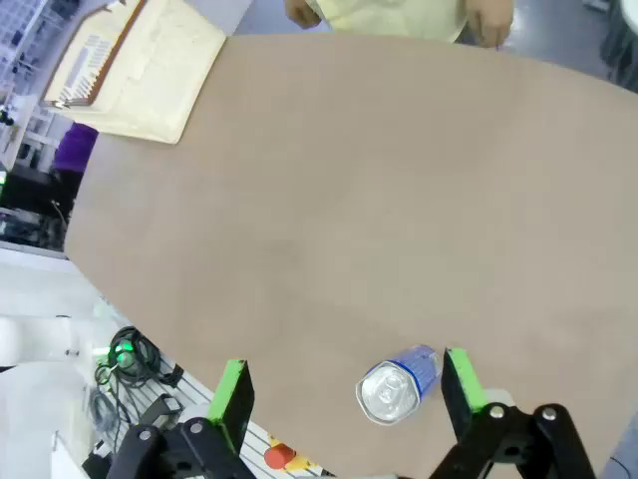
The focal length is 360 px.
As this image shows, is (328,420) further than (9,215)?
No

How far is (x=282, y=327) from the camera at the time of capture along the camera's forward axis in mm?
472

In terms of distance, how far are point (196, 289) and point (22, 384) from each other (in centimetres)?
173.7

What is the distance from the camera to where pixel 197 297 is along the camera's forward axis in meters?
0.55

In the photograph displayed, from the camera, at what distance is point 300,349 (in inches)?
17.94

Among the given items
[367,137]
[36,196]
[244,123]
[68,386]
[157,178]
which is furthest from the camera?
[36,196]

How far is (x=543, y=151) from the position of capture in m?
0.36

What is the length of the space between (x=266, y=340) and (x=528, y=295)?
0.34 metres

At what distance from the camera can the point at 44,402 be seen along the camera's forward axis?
1484 millimetres

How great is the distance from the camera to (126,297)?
63.7cm

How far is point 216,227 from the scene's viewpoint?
0.55 meters

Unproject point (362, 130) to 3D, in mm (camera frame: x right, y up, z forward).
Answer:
(59, 158, 464)

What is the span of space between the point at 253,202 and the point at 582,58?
1.39 metres

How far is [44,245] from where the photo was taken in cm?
276.4

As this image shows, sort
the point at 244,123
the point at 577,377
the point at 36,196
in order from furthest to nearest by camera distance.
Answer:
the point at 36,196, the point at 244,123, the point at 577,377

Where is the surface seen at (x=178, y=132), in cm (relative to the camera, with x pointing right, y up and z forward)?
(-26.5, 21.9, 62.3)

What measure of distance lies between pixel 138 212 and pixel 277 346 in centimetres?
41.3

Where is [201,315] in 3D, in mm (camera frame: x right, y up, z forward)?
(-184, -107, 539)

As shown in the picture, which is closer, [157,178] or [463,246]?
[463,246]

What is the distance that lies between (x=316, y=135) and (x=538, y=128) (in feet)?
0.99

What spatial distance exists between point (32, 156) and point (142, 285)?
11.957 ft

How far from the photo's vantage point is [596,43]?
952mm

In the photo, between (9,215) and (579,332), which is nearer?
(579,332)
